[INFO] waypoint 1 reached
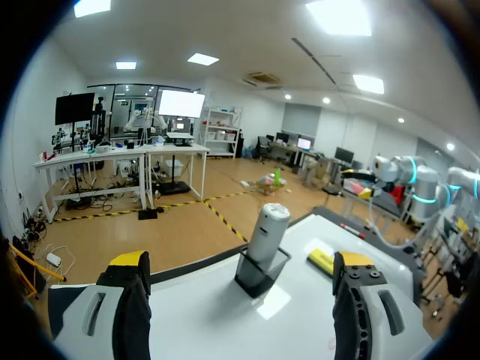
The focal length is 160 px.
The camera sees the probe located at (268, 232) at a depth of 23 cm.
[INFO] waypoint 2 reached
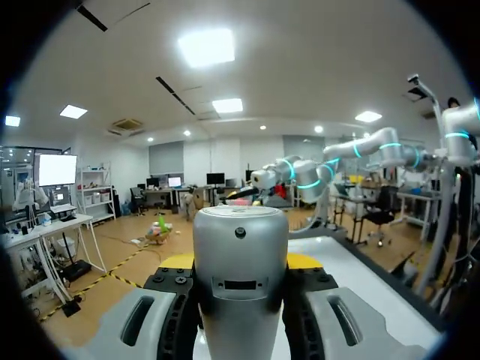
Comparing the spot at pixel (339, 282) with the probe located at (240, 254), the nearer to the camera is the probe located at (240, 254).
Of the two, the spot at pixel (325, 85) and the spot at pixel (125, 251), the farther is the spot at pixel (325, 85).
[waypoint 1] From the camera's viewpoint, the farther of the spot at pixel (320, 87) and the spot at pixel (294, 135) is the spot at pixel (294, 135).
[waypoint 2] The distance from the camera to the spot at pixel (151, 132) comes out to 389 cm.
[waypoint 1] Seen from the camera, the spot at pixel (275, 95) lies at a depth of 472 cm.
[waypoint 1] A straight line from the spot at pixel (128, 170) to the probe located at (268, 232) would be 302 cm long.
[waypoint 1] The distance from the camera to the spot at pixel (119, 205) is 160 cm.
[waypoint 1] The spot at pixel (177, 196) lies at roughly 219 cm from the camera.
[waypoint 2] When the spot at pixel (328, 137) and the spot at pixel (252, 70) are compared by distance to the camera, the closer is the spot at pixel (252, 70).
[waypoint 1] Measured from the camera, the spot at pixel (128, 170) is 234 cm away.
